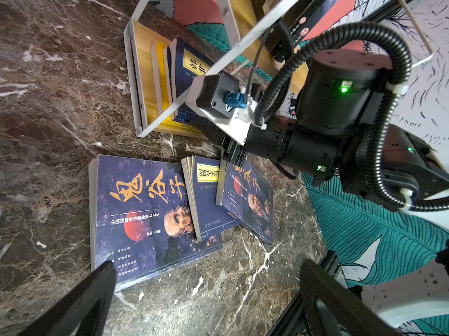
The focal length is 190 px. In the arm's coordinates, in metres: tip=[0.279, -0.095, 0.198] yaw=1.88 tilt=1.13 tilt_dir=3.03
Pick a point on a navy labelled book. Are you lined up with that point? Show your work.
Navy labelled book: at (141, 223)
Going straight down, the gripper lands at: (96, 274)
Error right in the picture: about 0.037 m
Error up in the picture: about 0.055 m
Picture right, in the arm's axes = (cos(yaw), sin(yaw)) = (cos(1.88), sin(1.88)) = (-0.304, 0.953)
Picture up, in the arm's axes = (-sin(yaw), cos(yaw)) = (-0.953, -0.304)
Move = error right * picture right + error up * picture up = 0.037 * (-0.304, 0.953) + 0.055 * (-0.953, -0.304) = (-0.064, 0.019) m
New position = tip + move = (0.279, -0.095) + (-0.064, 0.019) = (0.215, -0.076) m
Distance to move = sqrt((-0.064)^2 + 0.019^2) = 0.067 m
Lined up (within 0.02 m)? 0.067 >= 0.02, so no
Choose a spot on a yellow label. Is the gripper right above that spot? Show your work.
Yellow label: at (207, 172)
Going straight down, the gripper lands at: (96, 274)
Error right in the picture: about 0.144 m
Error up in the picture: about 0.159 m
Picture right, in the arm's axes = (cos(yaw), sin(yaw)) = (cos(1.88), sin(1.88)) = (-0.304, 0.953)
Picture up, in the arm's axes = (-sin(yaw), cos(yaw)) = (-0.953, -0.304)
Move = error right * picture right + error up * picture up = 0.144 * (-0.304, 0.953) + 0.159 * (-0.953, -0.304) = (-0.195, 0.089) m
New position = tip + move = (0.279, -0.095) + (-0.195, 0.089) = (0.084, -0.006) m
Distance to move = sqrt((-0.195)^2 + 0.089^2) = 0.214 m
Lined up (within 0.02 m)? 0.214 >= 0.02, so no
